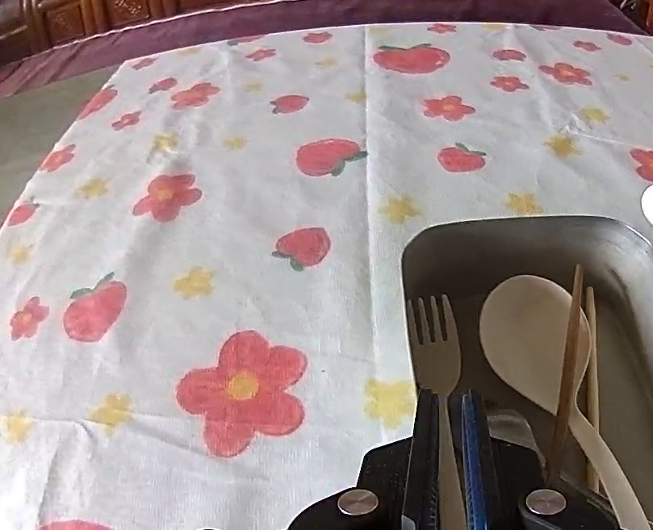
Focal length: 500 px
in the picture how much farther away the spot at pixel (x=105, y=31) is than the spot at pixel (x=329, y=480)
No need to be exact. 39 in
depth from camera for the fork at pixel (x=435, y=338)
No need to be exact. 9 in
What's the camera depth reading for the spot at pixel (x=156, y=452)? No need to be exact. 9 in
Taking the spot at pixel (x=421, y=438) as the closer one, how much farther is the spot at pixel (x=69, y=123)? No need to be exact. 16 in
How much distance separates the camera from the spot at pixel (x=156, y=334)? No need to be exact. 11 in
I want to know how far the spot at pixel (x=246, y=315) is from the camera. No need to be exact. 11 in
